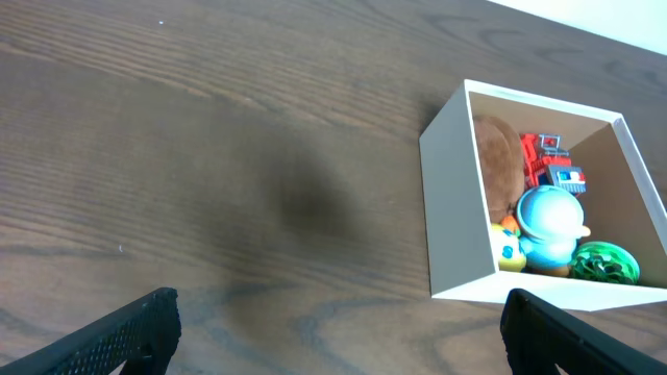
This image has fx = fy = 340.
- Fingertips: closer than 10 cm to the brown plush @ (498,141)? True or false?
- False.
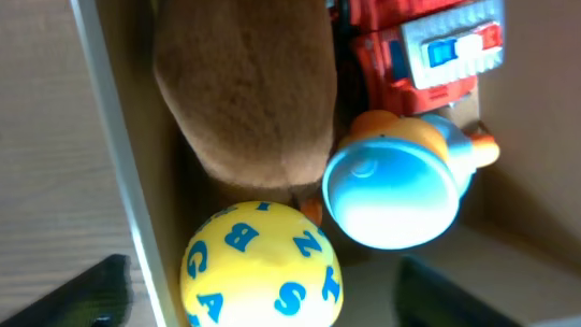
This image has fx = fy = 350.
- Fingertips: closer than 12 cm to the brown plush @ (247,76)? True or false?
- True.
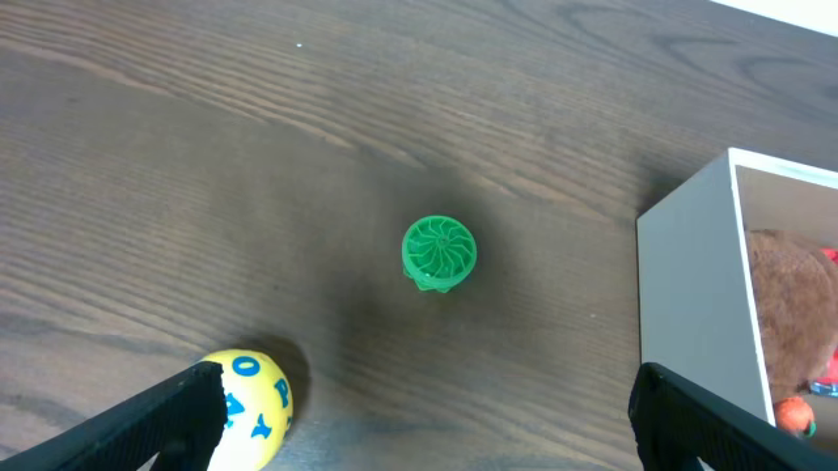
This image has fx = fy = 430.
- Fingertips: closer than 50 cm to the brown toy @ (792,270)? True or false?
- True.
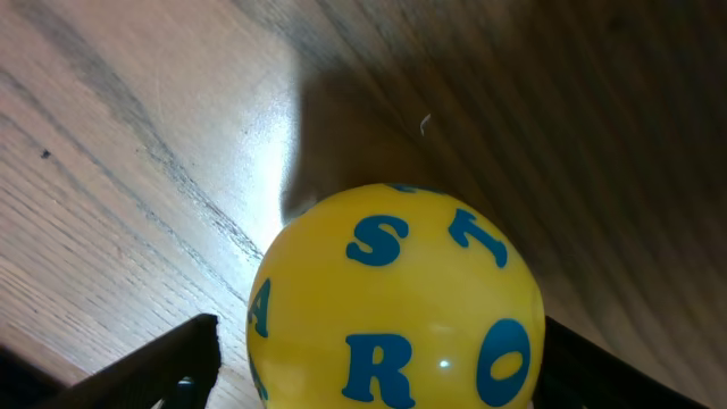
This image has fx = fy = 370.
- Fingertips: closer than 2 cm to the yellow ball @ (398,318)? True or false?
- False.
